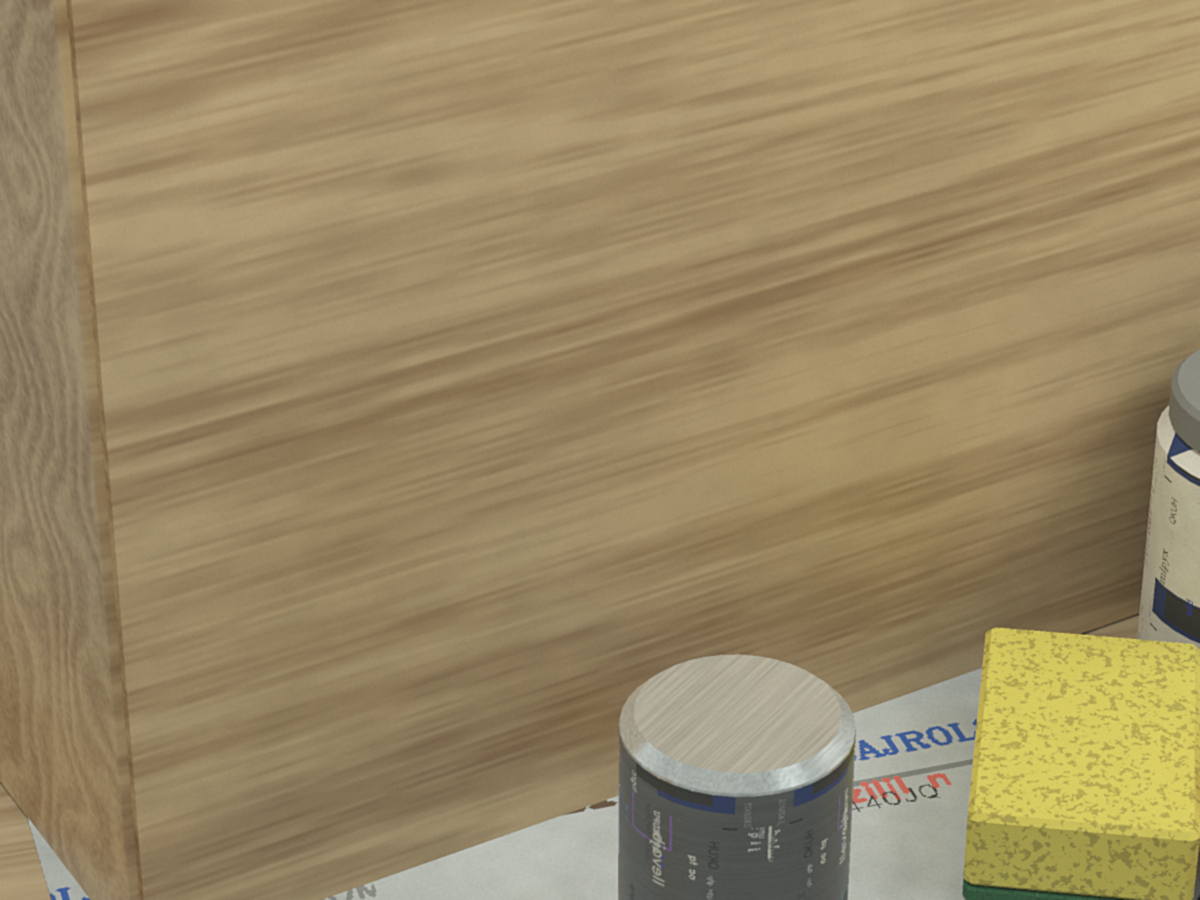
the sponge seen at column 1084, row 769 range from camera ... 109.5cm.
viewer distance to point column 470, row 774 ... 110.0cm.
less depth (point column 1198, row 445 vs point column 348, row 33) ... Point column 348, row 33.
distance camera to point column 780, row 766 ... 94.4cm.
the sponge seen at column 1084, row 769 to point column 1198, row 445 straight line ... 11.9cm.
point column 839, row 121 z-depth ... 106.0cm.
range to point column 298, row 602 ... 103.3cm.
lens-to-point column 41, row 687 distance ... 107.7cm.
